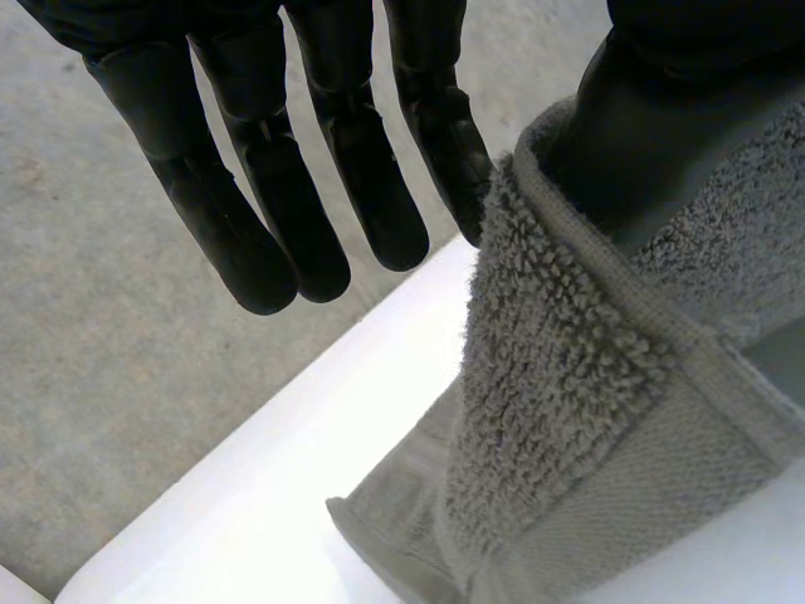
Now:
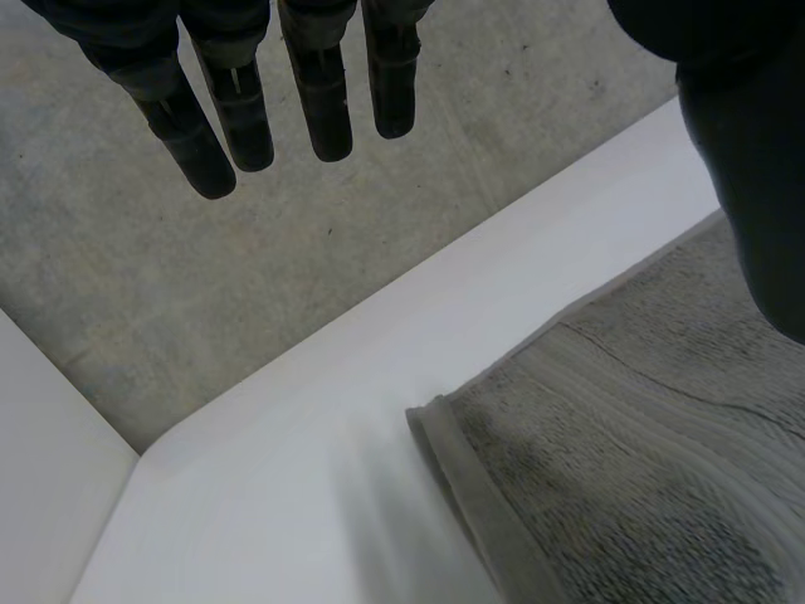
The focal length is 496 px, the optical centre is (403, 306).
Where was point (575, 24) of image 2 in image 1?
[414, 150]
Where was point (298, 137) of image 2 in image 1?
[188, 268]
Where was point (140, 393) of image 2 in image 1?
[47, 535]
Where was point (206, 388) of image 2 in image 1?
[120, 514]
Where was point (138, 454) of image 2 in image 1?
[50, 599]
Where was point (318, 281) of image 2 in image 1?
[221, 392]
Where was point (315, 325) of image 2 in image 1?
[222, 433]
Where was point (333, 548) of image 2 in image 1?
out of view
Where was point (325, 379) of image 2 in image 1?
[240, 487]
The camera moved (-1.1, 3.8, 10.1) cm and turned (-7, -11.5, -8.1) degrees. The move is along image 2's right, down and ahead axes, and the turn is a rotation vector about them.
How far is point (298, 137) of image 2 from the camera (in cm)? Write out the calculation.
Match in image 1: (188, 268)
Lens distortion: small
Corrected for the turn = (188, 268) rotated by (7, 11.5, 8.1) degrees = (306, 188)
Disparity in y = 188 − 137 = 51 px
Pixels from centre = 188 − 306 = -118 px
Depth = (focal length × move down − pixels from centre × move ahead) ÷ disparity = (496 × 3.8 − (-118) × 10.1) ÷ 51 = (1884.8 − (-1191.8)) ÷ 51 = 3076.6 ÷ 51 = 60.3 cm
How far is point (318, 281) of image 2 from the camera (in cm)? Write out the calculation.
Match in image 1: (221, 392)
Lens distortion: small
Corrected for the turn = (221, 392) rotated by (7, 11.5, 8.1) degrees = (323, 310)
Disparity in y = 310 − 281 = 29 px
Pixels from centre = 310 − 306 = 4 px
Depth = (focal length × move down − pixels from centre × move ahead) ÷ disparity = (496 × 3.8 − 4 × 10.1) ÷ 29 = (1884.8 − 40.4) ÷ 29 = 1844.4 ÷ 29 = 63.6 cm
